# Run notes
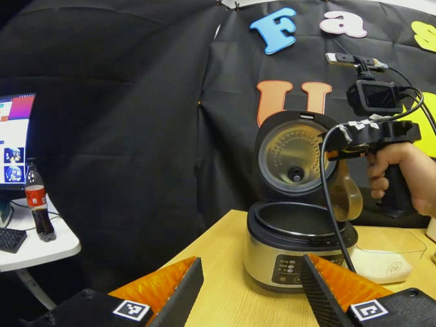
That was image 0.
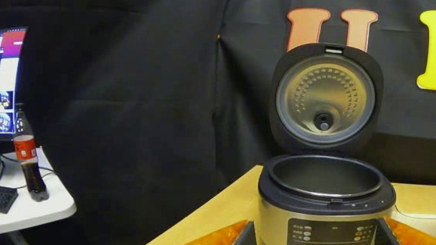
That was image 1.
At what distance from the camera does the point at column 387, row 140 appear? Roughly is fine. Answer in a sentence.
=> The camera's distance to the point at column 387, row 140 comes out to 597mm.
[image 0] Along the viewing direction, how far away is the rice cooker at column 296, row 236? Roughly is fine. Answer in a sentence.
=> The rice cooker at column 296, row 236 has a depth from the camera of 278mm.
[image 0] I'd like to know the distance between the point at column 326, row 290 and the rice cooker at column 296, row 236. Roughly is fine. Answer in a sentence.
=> The point at column 326, row 290 and the rice cooker at column 296, row 236 sit about 215mm from each other.
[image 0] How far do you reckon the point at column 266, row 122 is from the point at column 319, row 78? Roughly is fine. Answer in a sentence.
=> The real-world distance between the point at column 266, row 122 and the point at column 319, row 78 is approximately 492mm.
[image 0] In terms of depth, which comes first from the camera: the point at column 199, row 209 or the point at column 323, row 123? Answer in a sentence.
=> Of the point at column 199, row 209 and the point at column 323, row 123, the camera is closer to the point at column 323, row 123.
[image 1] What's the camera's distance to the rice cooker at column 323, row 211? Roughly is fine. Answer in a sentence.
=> The camera sees the rice cooker at column 323, row 211 at a depth of 259mm.
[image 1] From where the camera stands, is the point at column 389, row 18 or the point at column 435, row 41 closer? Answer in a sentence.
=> Looking at the point at column 389, row 18 and the point at column 435, row 41, the camera sits closer to the point at column 435, row 41.
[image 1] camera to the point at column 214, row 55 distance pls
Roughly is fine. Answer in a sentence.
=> In camera coordinates, the point at column 214, row 55 has a depth of 917mm.
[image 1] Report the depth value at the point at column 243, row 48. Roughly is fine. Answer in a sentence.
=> From the lens, the point at column 243, row 48 is about 848mm away.
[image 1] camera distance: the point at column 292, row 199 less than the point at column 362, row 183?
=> yes
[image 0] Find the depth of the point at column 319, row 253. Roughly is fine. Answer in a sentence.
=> Along the camera's viewing axis, the point at column 319, row 253 is 249mm out.
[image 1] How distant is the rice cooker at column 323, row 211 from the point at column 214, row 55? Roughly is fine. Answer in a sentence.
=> Going straight from the point at column 214, row 55 to the rice cooker at column 323, row 211 covers 786mm.
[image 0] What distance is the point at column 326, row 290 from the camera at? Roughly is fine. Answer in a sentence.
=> The point at column 326, row 290 has a depth from the camera of 79mm.
